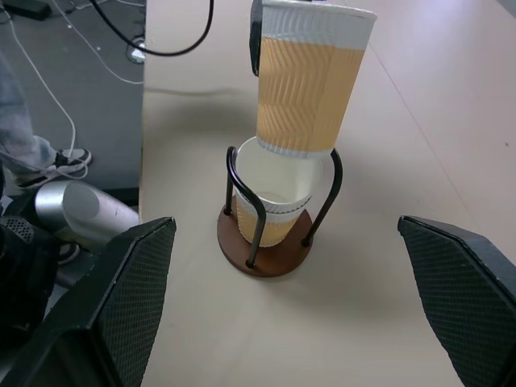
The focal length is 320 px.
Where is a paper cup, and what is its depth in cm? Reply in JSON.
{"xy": [314, 43], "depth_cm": 16.3}
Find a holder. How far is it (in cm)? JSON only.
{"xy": [275, 261], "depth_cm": 32.3}
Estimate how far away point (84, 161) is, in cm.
123.3
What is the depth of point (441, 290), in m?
0.080
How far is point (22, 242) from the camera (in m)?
0.361
